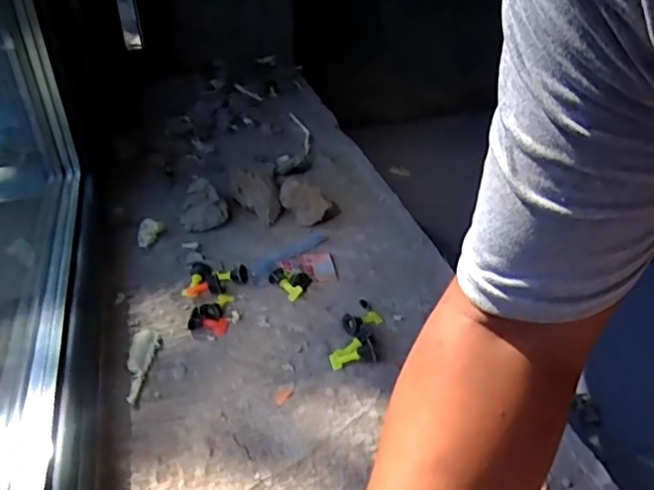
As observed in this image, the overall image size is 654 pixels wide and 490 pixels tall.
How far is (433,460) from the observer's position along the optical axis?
0.35m

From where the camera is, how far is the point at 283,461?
27.56 inches

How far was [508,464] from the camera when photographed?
34.9 cm

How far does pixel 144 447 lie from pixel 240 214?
533 millimetres

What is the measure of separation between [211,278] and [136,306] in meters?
0.13

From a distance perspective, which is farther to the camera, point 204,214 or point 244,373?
point 204,214

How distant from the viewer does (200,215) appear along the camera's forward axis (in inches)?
44.27

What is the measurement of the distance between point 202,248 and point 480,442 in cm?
80.6

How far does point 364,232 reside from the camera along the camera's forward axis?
1.10m

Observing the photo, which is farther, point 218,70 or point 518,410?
point 218,70

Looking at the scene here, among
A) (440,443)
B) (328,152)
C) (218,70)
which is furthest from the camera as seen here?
(218,70)

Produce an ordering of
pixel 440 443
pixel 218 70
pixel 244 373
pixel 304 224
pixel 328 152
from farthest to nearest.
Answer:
pixel 218 70 > pixel 328 152 > pixel 304 224 > pixel 244 373 > pixel 440 443

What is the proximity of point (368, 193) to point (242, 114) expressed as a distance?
477 millimetres

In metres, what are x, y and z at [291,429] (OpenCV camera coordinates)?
(-0.044, 0.233, 0.738)

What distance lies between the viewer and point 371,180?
1.31 metres

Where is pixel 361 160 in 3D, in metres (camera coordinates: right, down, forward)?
(0.081, -0.200, 1.378)

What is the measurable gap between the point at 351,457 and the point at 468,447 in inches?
15.07

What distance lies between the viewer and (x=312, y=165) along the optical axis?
4.408ft

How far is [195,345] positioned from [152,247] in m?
0.28

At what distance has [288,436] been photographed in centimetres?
73.0

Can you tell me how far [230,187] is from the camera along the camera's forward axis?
118.5 centimetres

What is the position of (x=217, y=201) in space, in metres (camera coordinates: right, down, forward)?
(-0.211, -0.083, 1.136)
